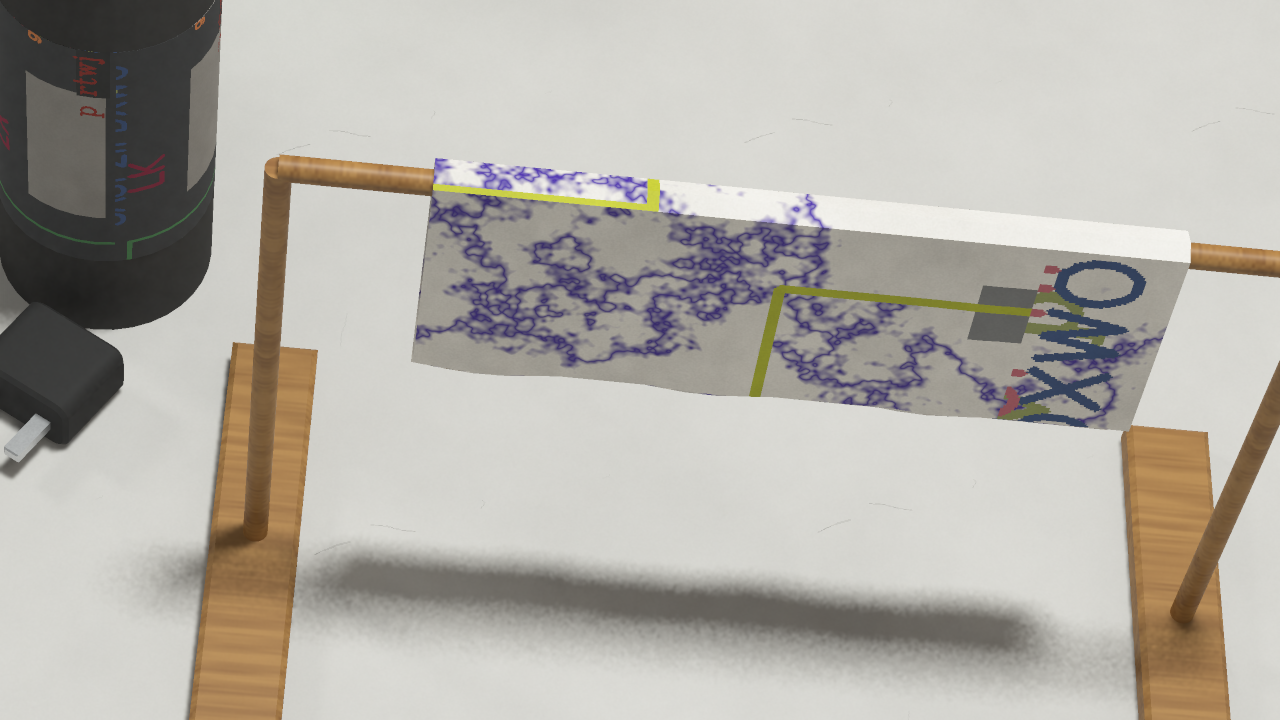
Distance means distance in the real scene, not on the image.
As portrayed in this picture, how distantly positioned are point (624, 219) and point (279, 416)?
0.740ft

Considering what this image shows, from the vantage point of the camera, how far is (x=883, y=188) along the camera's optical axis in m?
1.383

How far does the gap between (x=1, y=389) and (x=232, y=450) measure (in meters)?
0.082

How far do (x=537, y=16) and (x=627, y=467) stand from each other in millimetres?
211

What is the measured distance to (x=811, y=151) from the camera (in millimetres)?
1389

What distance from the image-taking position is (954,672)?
4.130 feet

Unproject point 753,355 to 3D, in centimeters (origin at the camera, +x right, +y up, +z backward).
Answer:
(3.5, 0.1, -114.1)

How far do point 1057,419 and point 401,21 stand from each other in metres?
0.360

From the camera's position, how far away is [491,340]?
1138 millimetres

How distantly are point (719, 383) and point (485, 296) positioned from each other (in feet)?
0.271

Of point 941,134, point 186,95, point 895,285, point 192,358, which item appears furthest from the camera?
point 941,134

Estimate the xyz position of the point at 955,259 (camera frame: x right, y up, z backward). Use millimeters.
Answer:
(95, 30, -1104)

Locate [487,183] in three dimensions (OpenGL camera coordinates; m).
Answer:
(-0.045, 0.052, -1.087)

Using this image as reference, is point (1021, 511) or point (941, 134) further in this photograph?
point (941, 134)

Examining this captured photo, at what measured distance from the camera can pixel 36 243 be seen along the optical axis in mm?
1272

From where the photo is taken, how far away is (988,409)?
116.0 centimetres

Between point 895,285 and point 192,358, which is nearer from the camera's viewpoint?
point 895,285

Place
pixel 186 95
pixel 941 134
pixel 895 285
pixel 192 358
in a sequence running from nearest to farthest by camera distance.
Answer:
pixel 895 285
pixel 186 95
pixel 192 358
pixel 941 134

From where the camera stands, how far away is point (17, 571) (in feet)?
4.061

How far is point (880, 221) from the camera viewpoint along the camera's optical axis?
1.097m

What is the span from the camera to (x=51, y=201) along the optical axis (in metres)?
1.248

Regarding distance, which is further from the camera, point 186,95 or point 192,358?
point 192,358

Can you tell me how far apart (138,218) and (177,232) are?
0.023 meters
